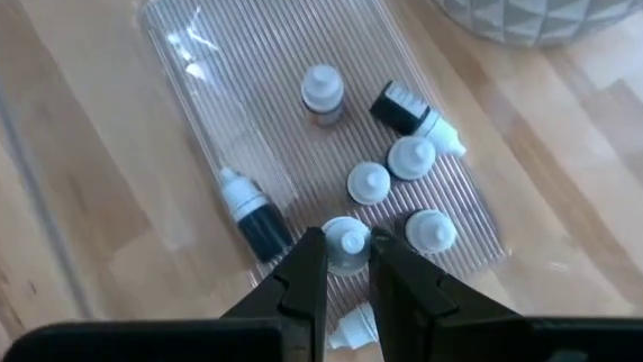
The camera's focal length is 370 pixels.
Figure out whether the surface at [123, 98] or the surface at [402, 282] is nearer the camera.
That's the surface at [402, 282].
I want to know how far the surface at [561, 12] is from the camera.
Close to 15.2 cm.
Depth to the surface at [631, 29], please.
Maybe 19.2 cm.
